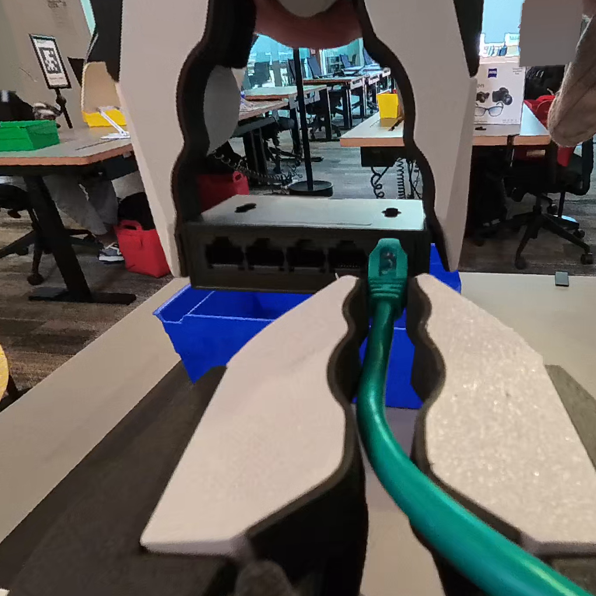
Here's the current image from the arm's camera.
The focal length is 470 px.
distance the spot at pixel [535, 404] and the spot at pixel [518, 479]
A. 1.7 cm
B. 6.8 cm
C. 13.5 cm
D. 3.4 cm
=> A
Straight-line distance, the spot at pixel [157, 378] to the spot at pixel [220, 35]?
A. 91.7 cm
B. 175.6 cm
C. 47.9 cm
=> C
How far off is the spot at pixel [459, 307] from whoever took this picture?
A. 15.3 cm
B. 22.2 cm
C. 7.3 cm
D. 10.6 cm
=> D
